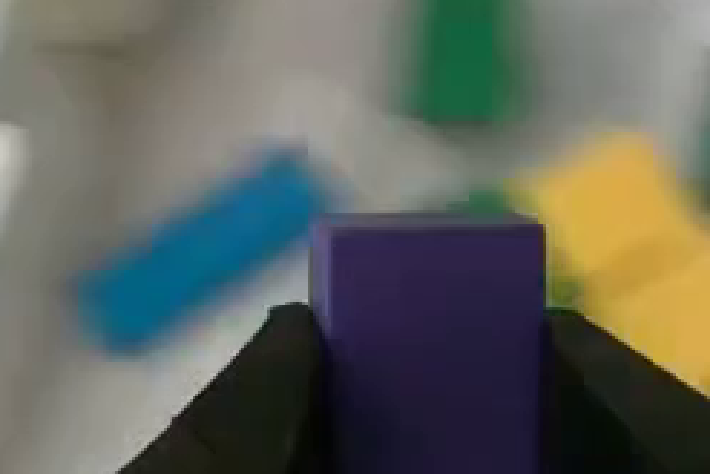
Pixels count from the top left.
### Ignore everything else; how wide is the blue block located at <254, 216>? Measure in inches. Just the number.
0.9

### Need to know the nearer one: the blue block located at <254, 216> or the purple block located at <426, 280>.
purple block

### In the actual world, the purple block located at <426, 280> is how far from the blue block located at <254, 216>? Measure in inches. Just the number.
6.3

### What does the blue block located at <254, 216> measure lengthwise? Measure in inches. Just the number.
2.9

